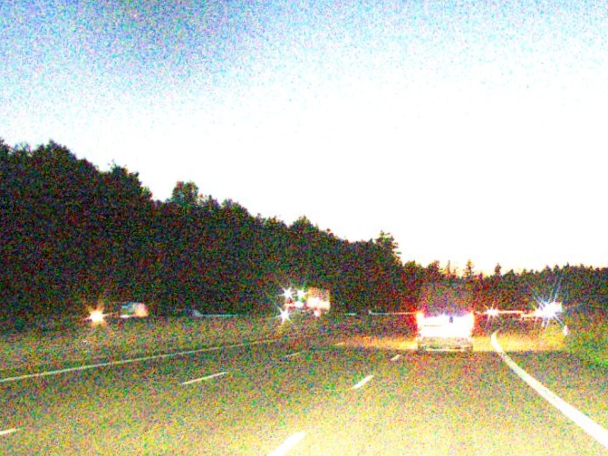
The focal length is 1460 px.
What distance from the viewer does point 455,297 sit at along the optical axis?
50759 mm

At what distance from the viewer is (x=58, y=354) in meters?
39.7

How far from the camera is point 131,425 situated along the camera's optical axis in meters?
19.5

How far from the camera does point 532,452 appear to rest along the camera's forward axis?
53.1 feet

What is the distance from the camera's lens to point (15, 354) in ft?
119

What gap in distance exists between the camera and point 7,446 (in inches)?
655

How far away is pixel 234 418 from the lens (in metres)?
21.0

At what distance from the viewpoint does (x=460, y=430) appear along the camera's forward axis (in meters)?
19.1

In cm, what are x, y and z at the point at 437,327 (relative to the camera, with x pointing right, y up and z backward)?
(463, -328, -5059)

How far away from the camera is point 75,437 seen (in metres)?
17.6
